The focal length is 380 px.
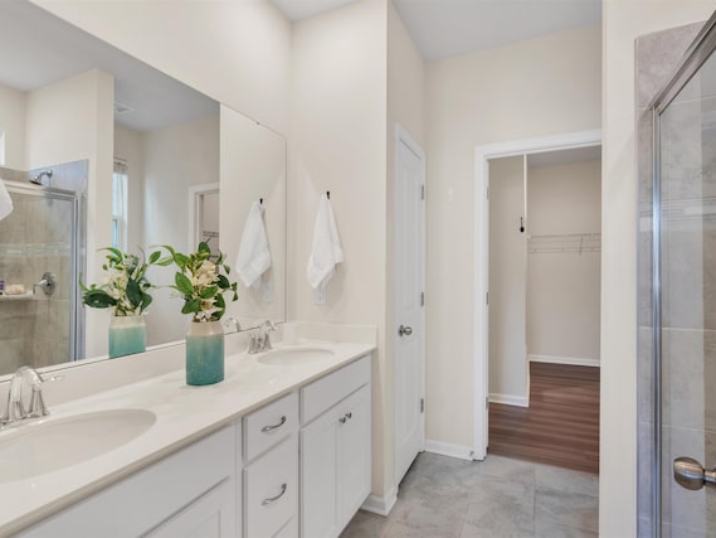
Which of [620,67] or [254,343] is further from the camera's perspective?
[254,343]

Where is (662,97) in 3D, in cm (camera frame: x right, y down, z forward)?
(112, -63, 135)

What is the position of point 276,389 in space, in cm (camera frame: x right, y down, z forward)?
(-28, 41, 130)

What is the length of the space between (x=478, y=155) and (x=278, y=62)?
141 centimetres

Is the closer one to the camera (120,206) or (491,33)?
(120,206)

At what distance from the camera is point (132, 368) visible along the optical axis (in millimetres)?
1399

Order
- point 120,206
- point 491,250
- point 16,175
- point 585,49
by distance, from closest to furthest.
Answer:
point 16,175 < point 120,206 < point 585,49 < point 491,250

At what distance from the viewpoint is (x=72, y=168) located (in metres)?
1.28

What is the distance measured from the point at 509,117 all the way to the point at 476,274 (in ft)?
3.54

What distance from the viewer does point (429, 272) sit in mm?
2742

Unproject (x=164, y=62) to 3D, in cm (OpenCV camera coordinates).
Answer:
(-78, -83, 155)

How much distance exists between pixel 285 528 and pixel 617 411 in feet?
4.49

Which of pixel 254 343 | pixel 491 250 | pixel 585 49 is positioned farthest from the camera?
pixel 491 250

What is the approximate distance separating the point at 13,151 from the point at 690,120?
2.16 meters

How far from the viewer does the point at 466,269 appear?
2.62 metres

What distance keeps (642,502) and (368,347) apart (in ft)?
4.24

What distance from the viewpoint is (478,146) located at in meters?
2.58

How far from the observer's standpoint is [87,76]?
1.32m

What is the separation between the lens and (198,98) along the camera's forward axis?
1.72m

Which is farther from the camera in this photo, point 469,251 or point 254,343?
point 469,251

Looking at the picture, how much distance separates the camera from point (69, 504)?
0.74m

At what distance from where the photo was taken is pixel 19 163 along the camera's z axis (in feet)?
3.80

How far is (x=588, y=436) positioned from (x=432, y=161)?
238 centimetres
